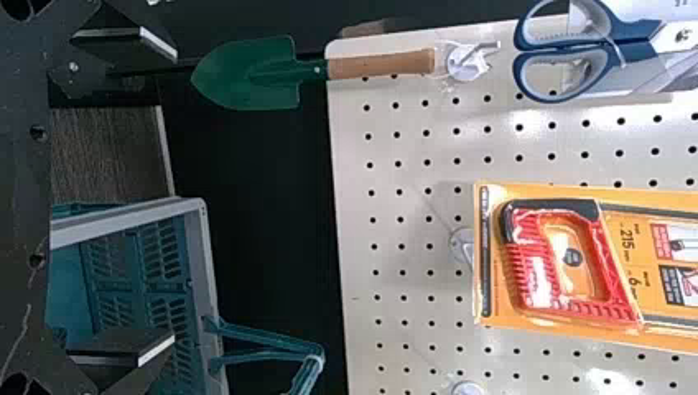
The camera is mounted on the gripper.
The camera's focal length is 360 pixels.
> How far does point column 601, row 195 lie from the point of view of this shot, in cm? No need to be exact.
Its depth is about 31 centimeters.
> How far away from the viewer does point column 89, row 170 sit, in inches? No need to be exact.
Close to 17 inches.
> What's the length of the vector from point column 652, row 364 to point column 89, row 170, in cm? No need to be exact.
67 centimeters
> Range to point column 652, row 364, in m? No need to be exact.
It's 0.38 meters away.
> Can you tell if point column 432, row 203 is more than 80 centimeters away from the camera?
No.
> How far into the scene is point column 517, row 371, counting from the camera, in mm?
Point column 517, row 371 sits about 404 millimeters away.
